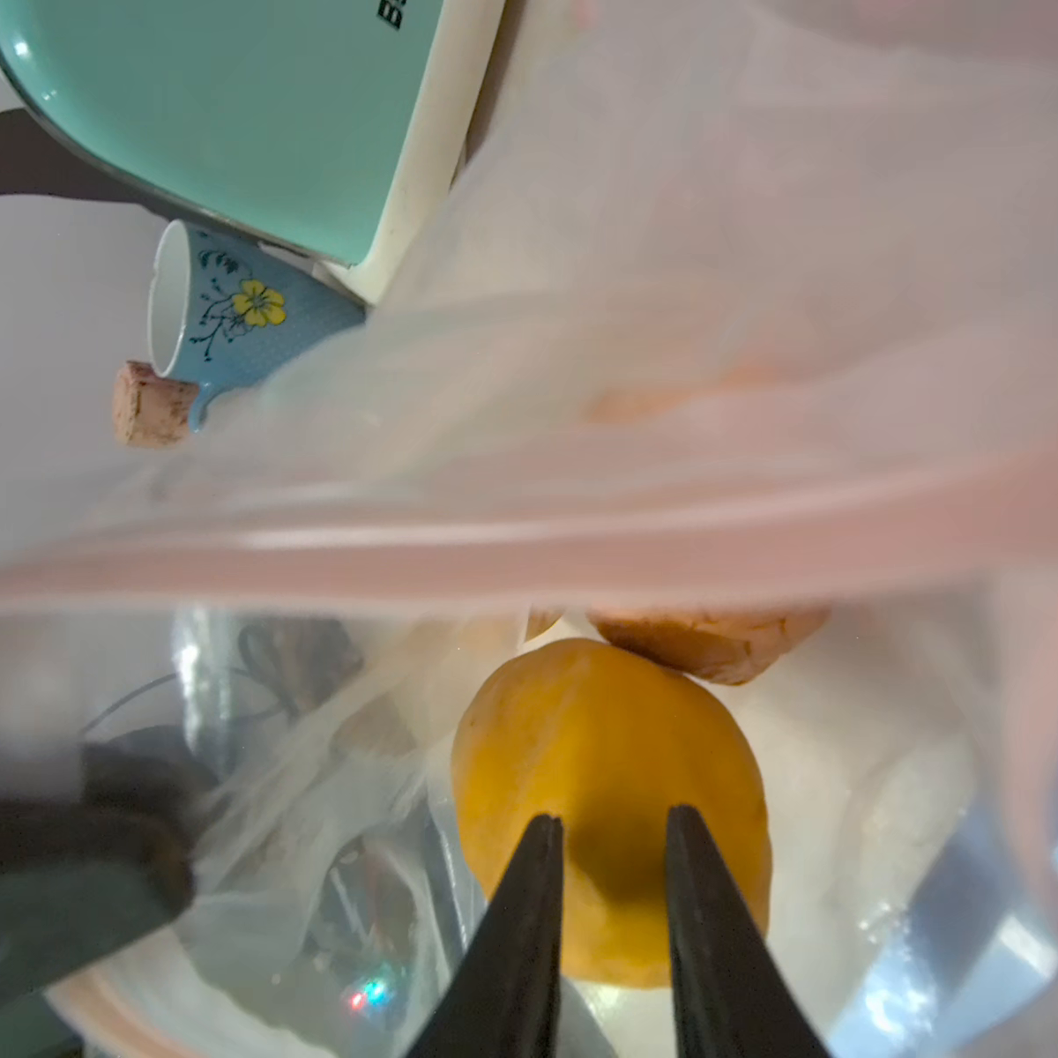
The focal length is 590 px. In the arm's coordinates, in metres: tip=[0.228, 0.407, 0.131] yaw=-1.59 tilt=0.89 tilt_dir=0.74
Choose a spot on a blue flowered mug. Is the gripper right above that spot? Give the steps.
Blue flowered mug: at (237, 310)
Spot straight below the gripper: (636, 837)
Offset right in the image ~ -0.292 m
Offset up in the image ~ 0.180 m
Image right, in the arm's axes = (cos(yaw), sin(yaw)) = (cos(-1.59), sin(-1.59)) = (-0.019, -1.000)
Image up, in the arm's axes = (-sin(yaw), cos(yaw)) = (1.000, -0.019)
Move = offset right * image right + offset up * image up = -0.292 * (-0.019, -1.000) + 0.180 * (1.000, -0.019) = (0.186, 0.289) m
Goal = tip + move = (0.228, 0.407) + (0.186, 0.289) = (0.414, 0.696) m
Length of the move = sqrt(0.186**2 + 0.289**2) = 0.344 m
Lined up (within 0.02 m)? 0.344 >= 0.02, so no
